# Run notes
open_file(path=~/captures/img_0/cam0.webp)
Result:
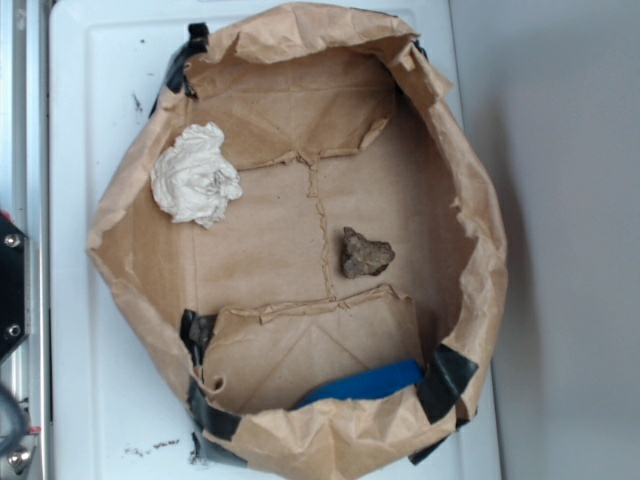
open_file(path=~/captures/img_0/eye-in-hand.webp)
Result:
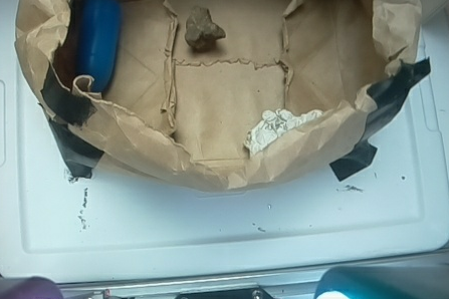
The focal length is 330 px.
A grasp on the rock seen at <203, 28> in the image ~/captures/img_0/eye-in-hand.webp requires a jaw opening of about 2.9 centimeters.
